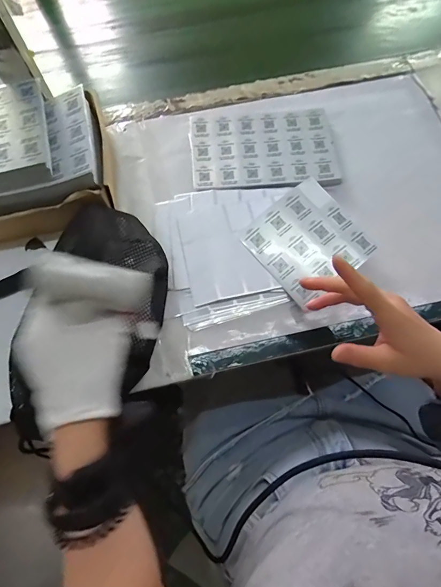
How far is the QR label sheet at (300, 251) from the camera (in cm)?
44.4
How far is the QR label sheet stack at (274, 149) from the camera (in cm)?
50.9
